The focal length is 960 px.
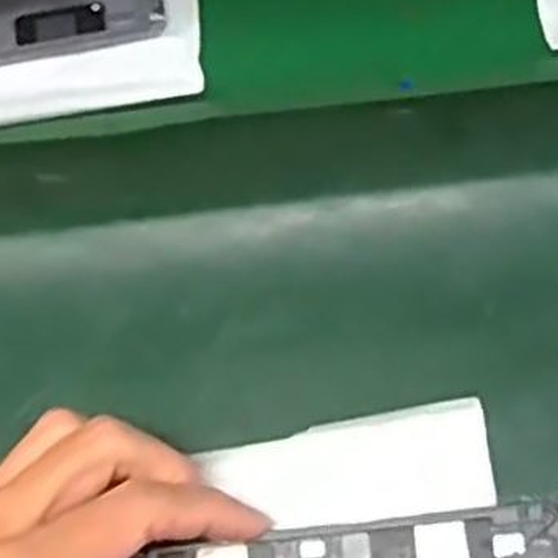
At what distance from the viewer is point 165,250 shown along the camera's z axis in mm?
371

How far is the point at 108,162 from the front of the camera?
38.7 cm

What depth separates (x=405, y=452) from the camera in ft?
1.10

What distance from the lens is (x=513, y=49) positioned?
385mm

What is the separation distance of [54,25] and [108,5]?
2.4cm

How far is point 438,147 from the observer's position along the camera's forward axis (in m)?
0.37

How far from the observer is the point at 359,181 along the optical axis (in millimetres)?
371

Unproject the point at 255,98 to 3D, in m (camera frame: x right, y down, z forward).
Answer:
(-0.009, -0.073, 0.391)

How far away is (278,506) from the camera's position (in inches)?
13.11

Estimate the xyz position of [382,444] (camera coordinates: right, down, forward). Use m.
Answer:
(0.036, 0.057, 0.337)

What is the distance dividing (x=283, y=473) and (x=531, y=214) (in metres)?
0.13

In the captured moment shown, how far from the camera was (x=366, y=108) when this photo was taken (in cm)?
38.4

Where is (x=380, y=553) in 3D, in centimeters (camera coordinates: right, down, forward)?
(3.4, 9.0, 32.3)

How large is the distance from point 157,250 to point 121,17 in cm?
11.3

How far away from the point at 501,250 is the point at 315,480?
108mm

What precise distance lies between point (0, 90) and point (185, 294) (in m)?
0.12

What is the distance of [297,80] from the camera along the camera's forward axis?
1.291 ft

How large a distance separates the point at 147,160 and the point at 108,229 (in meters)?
0.03
